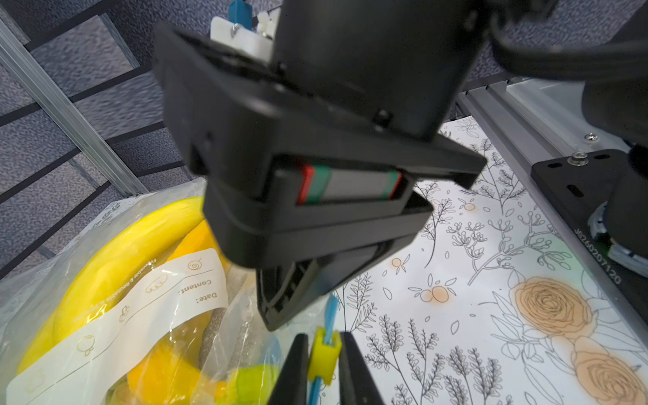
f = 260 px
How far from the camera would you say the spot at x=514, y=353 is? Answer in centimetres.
~16.1 cm

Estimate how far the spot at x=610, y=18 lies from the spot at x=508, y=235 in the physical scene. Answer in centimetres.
~36.7 cm

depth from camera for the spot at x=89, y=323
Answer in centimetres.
~17.0 cm

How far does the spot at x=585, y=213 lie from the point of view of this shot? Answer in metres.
~0.203 m

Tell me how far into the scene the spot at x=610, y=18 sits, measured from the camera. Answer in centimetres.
~34.6 cm

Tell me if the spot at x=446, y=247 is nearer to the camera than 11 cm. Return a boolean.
false

